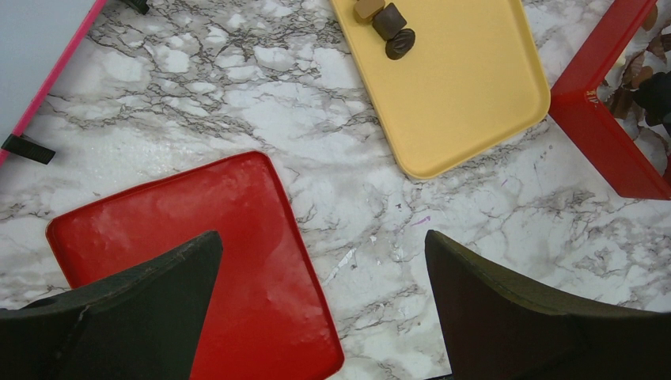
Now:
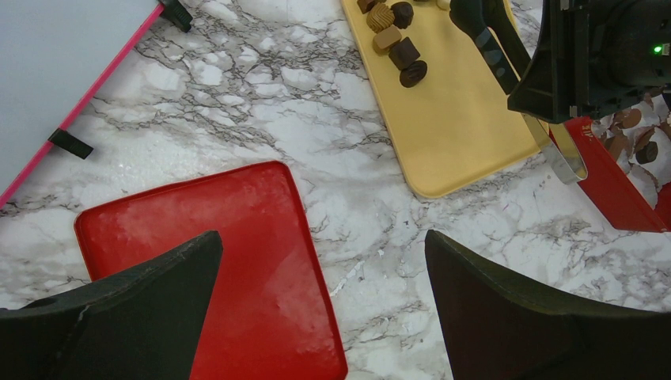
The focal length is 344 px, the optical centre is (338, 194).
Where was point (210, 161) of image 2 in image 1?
[185, 156]
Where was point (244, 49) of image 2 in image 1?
[211, 29]
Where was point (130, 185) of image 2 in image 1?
[102, 187]
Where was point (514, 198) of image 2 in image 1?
[513, 172]
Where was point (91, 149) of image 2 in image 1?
[53, 153]
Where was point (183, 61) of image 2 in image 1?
[144, 47]
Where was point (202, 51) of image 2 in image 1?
[164, 35]
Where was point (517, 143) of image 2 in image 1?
[517, 113]
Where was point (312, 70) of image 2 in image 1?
[288, 47]
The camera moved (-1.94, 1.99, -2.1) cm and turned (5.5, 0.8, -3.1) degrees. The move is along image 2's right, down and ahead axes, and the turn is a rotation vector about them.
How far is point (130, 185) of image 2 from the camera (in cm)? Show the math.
Match in image 1: (102, 187)
Lens distortion: small
Without the rotation = (102, 187) rotated by (-5.5, -0.8, 3.1) degrees = (94, 207)
Disparity in x = 94 − 130 = -36 px
Pixels from centre = 94 − 338 = -244 px
Depth = (focal length × move right − pixels from centre × move ahead) / disparity = (344 × (-1.94) − (-244) × (-2.1)) / (-36) = (-667.36 − 512.4) / (-36) = -1179.76 / (-36) = 32.8 cm
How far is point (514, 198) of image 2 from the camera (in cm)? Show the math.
Match in image 1: (513, 172)
Lens distortion: small
Without the rotation = (513, 172) rotated by (-5.5, -0.8, 3.1) degrees = (507, 214)
Disparity in y = 214 − 198 = 16 px
Pixels from centre = 214 − 194 = 20 px
Depth = (focal length × move down − pixels from centre × move ahead) / disparity = (344 × 1.99 − 20 × (-2.1)) / 16 = (684.56 − (-42)) / 16 = 726.56 / 16 = 45.4 cm
